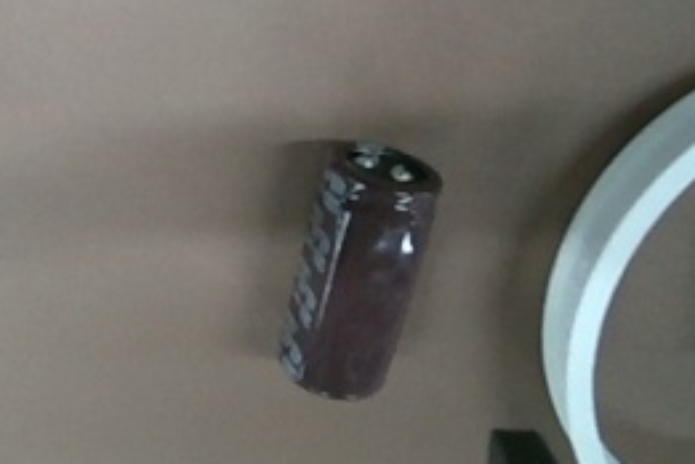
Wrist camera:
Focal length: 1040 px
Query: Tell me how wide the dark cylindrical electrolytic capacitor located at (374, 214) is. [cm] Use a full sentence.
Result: The width across the dark cylindrical electrolytic capacitor located at (374, 214) works out to 2.8 cm.
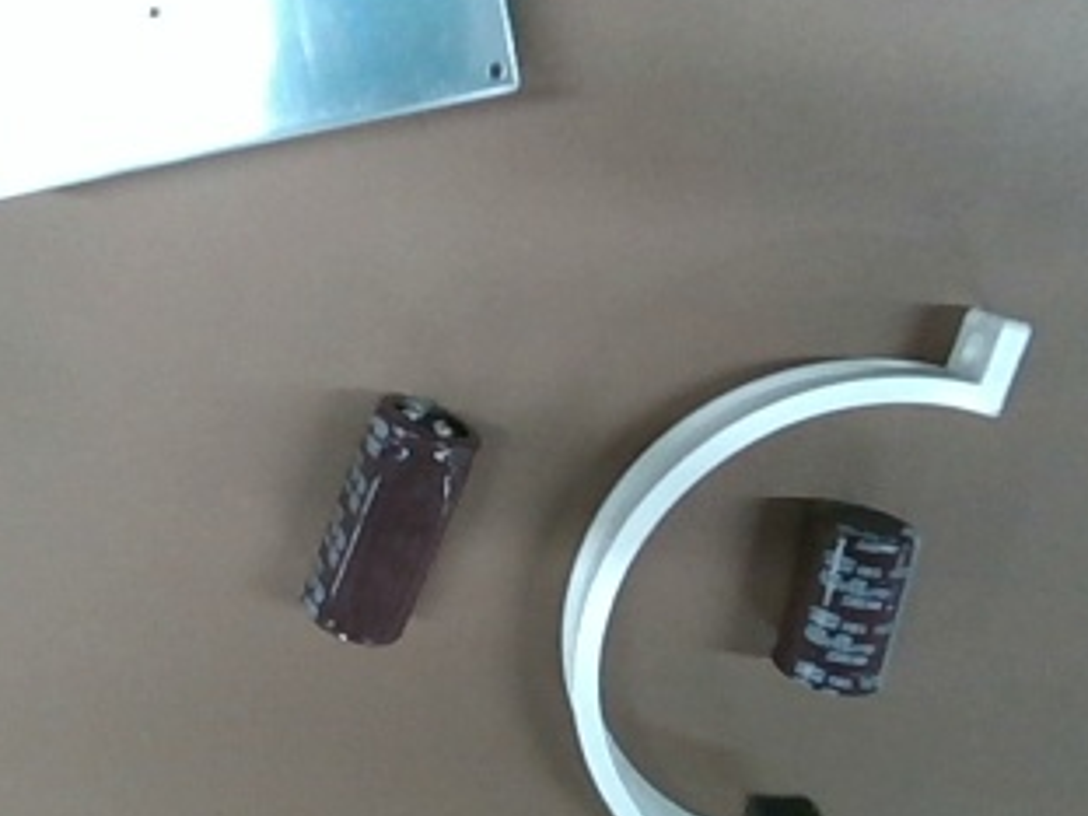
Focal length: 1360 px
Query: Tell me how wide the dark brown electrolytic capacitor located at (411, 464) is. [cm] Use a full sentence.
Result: The width across the dark brown electrolytic capacitor located at (411, 464) works out to 2.8 cm.
